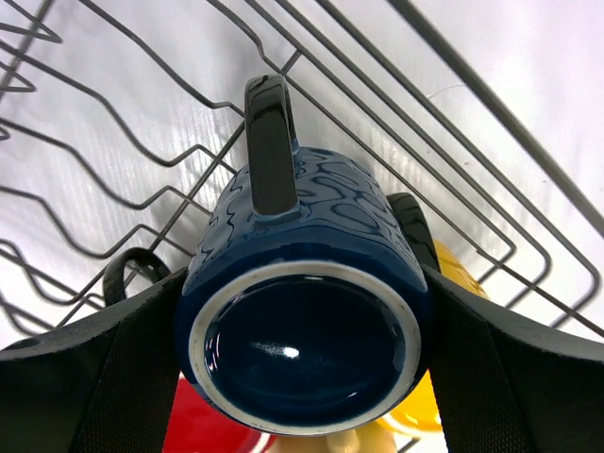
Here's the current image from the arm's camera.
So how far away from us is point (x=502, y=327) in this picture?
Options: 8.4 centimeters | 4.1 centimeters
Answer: 8.4 centimeters
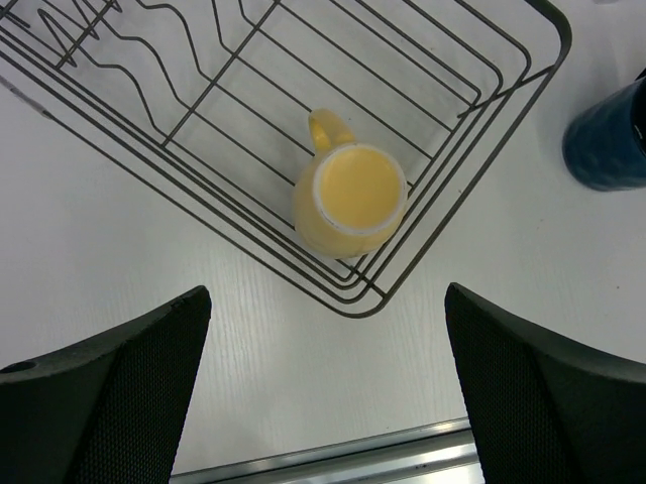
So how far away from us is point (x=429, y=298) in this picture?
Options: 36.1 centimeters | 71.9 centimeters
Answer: 36.1 centimeters
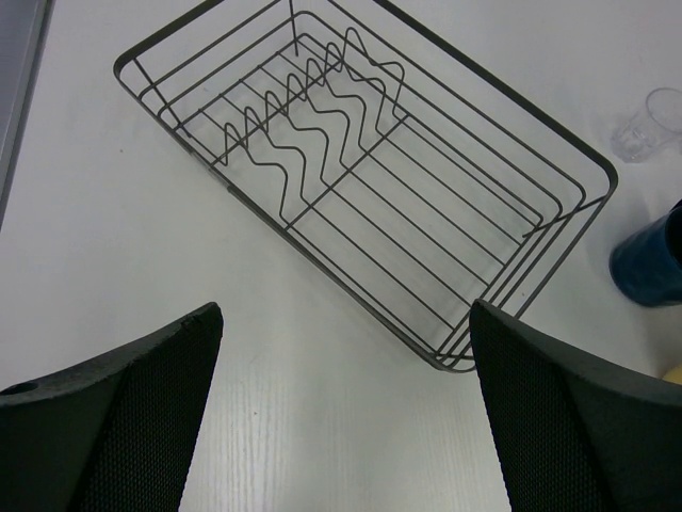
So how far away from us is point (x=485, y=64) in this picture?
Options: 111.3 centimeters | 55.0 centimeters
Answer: 55.0 centimeters
